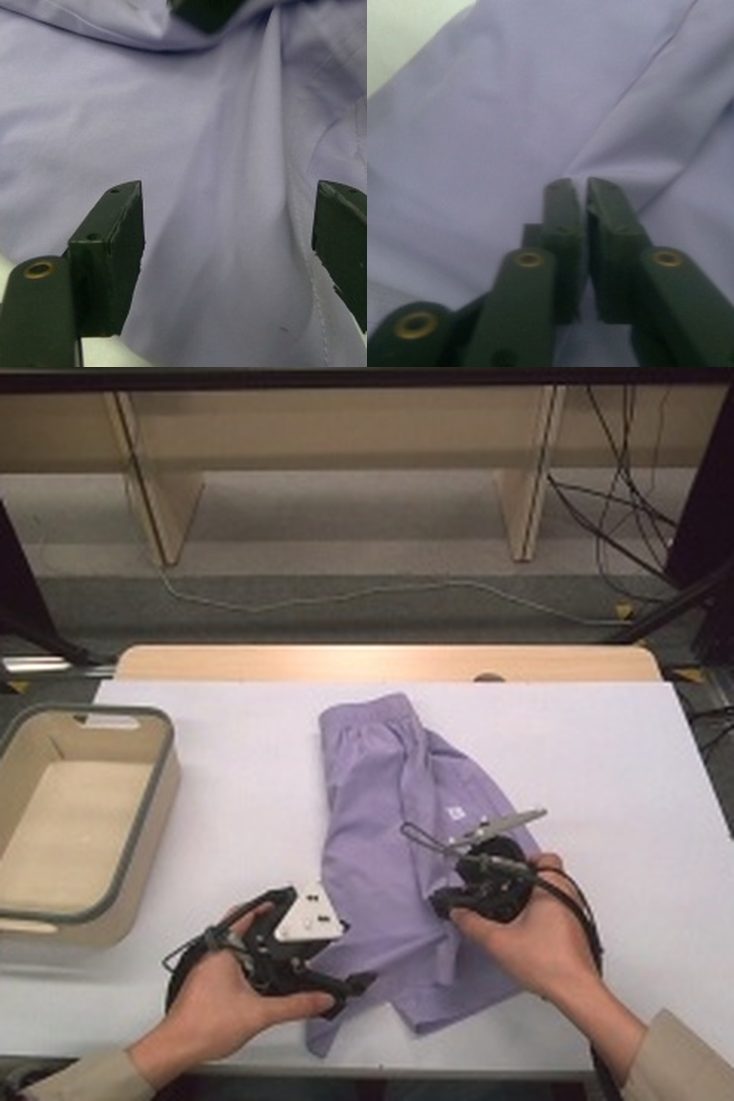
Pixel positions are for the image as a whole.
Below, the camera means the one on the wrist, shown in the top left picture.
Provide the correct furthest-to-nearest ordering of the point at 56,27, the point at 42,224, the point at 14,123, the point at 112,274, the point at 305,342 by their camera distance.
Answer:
the point at 56,27 → the point at 14,123 → the point at 42,224 → the point at 305,342 → the point at 112,274

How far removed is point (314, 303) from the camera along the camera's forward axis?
10.4 centimetres

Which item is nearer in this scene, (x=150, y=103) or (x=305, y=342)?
(x=305, y=342)

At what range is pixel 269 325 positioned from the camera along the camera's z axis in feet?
0.330

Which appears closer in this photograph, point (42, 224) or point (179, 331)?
point (179, 331)

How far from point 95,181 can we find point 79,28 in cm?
9.0

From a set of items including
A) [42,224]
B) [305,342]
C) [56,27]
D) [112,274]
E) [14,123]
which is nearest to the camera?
[112,274]

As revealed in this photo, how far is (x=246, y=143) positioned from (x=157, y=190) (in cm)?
4.3

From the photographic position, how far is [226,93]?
0.162 m

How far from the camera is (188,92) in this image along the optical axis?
0.164 meters

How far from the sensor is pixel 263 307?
0.340 ft

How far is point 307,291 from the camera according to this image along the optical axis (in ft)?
0.346

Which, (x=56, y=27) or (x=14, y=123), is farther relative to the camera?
(x=56, y=27)

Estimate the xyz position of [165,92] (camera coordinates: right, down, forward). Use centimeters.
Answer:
(-0.8, -4.4, 16.5)

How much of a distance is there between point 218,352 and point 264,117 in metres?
0.093

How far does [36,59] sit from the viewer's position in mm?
175

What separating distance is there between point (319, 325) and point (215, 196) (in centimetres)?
5.8

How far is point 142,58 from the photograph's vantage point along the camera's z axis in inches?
6.84

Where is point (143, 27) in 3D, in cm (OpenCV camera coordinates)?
(-1.9, -7.7, 16.7)

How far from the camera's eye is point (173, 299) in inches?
4.32

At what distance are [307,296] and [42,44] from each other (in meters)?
0.172

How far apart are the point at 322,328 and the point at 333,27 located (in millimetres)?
131

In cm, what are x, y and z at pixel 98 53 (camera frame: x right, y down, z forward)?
(-4.3, -6.7, 17.6)
